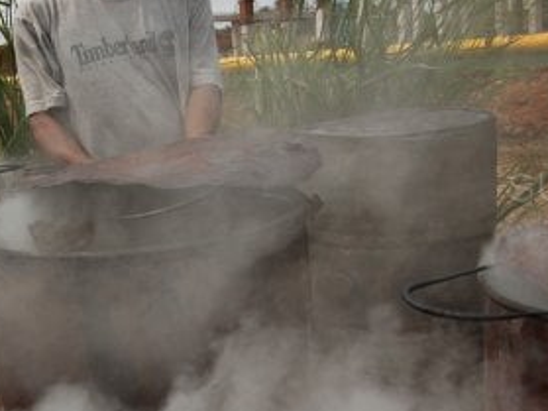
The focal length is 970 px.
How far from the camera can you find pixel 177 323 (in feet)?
8.03

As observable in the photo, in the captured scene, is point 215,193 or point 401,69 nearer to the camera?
point 215,193

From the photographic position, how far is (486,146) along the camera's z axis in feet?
12.0

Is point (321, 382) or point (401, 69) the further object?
point (401, 69)

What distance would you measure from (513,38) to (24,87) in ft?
9.59

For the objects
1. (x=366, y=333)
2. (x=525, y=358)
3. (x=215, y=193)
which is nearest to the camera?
(x=525, y=358)

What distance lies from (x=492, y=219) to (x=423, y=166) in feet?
1.34

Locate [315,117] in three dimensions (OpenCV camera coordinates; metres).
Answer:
(0.22, -0.49, 5.37)

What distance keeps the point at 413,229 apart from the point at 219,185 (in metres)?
1.36

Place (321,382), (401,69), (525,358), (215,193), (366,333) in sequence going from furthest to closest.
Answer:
(401,69) > (366,333) > (321,382) > (215,193) > (525,358)

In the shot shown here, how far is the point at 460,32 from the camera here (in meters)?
5.35

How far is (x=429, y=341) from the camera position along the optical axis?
3718mm

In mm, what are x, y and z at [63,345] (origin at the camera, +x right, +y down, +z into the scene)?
(-537, 359, 2436)

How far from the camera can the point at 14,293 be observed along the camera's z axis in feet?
8.11

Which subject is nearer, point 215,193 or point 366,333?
point 215,193

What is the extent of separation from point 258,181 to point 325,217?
49.7 inches

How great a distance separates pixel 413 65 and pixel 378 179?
1787 mm

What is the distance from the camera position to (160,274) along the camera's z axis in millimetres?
2405

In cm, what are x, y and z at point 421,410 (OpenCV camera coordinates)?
(55, 77, 379)

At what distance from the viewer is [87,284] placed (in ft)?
7.86

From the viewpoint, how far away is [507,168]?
629 centimetres

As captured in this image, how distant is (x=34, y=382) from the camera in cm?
250

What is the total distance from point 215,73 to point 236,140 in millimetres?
1080
